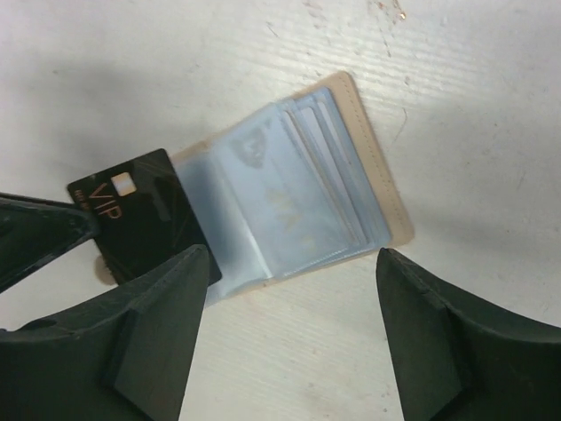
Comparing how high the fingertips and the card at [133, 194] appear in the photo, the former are lower.
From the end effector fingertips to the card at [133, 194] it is 10.7 cm.
